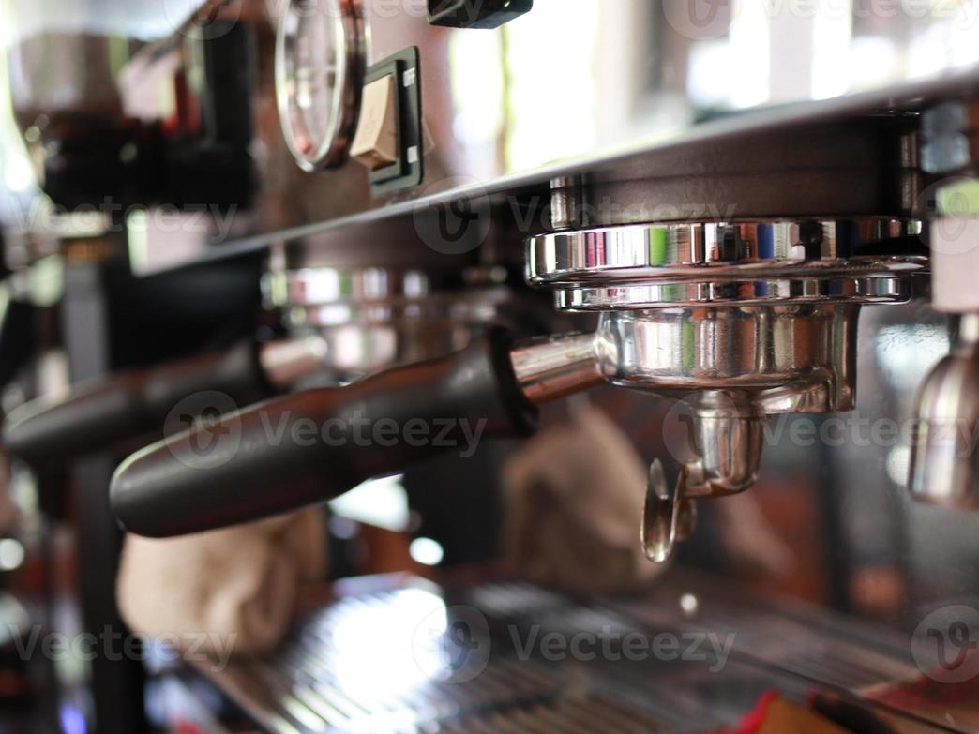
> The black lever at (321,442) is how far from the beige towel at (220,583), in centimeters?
23.4 centimeters
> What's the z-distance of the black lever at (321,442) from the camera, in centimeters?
52.4 centimeters
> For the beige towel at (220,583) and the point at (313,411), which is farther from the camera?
the beige towel at (220,583)
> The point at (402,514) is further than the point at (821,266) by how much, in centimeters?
44.2 centimeters
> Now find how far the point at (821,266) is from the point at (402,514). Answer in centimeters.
46.4 centimeters
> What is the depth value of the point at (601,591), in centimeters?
76.2 centimeters
